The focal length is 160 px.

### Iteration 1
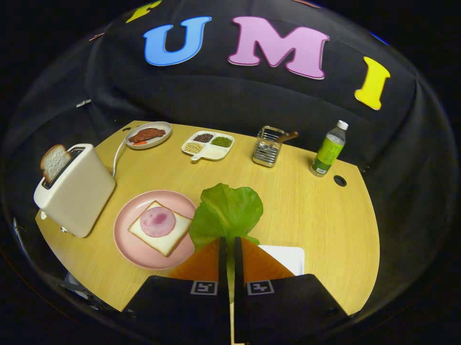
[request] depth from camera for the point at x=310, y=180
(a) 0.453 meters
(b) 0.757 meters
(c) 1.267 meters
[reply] (a)
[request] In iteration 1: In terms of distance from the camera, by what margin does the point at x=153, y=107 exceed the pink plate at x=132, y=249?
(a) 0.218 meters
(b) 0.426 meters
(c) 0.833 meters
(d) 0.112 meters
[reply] (b)

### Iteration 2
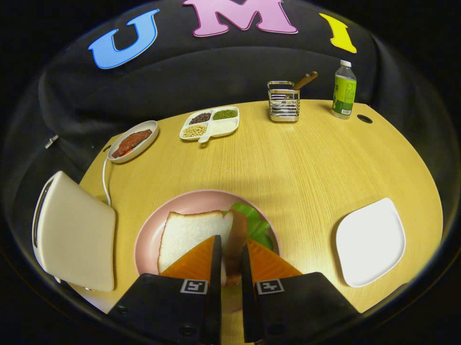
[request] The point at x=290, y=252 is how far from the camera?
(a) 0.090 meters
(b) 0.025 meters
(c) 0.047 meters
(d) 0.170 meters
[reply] (d)
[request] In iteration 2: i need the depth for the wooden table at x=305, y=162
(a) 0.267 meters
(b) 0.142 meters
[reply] (a)

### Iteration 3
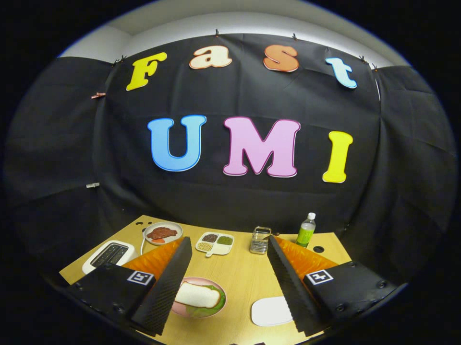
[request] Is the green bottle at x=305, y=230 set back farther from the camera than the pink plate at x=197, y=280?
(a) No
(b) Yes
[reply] (b)
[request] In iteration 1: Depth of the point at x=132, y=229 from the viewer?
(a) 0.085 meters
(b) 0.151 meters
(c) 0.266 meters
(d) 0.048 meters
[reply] (c)
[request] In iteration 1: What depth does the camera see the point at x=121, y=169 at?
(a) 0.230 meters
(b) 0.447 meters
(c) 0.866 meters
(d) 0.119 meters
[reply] (b)
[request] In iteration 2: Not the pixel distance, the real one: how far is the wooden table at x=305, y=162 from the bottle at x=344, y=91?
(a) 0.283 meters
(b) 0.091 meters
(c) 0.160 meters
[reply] (a)
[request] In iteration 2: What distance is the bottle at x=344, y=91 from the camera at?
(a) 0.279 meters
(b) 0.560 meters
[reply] (a)
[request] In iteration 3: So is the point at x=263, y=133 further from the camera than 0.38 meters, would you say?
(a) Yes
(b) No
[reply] (a)
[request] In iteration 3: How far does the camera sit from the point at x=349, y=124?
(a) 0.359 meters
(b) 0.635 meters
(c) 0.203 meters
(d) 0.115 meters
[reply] (b)
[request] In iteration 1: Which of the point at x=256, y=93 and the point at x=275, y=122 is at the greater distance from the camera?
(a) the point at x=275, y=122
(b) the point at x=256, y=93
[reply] (a)
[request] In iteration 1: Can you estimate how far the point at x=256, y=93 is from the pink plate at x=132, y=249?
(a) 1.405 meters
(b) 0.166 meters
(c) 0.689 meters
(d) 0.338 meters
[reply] (c)
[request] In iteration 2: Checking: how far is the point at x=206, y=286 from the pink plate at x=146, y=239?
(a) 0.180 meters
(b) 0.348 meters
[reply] (a)
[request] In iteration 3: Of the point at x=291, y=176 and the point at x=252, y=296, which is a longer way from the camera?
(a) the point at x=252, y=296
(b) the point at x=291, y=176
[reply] (b)
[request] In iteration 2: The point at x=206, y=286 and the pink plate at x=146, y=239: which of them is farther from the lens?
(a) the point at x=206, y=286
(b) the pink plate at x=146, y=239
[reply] (b)
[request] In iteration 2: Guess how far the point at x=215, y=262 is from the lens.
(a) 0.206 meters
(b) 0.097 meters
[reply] (b)
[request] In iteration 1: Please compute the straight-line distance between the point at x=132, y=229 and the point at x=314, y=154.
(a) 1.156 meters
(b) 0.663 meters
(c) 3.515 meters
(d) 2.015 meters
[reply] (b)
